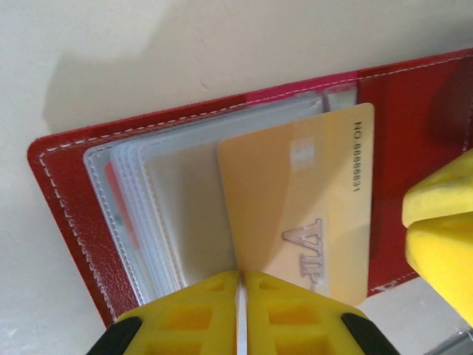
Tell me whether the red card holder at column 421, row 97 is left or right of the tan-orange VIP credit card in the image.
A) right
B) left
A
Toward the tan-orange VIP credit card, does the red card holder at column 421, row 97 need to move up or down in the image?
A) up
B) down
B
